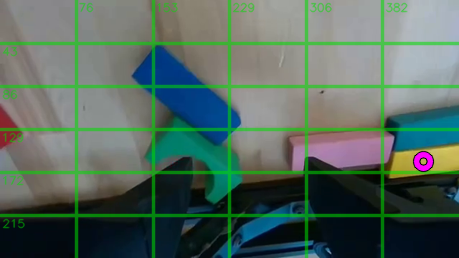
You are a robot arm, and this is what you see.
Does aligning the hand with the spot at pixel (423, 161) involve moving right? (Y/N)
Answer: Y
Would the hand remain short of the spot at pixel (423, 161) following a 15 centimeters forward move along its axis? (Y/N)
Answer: N
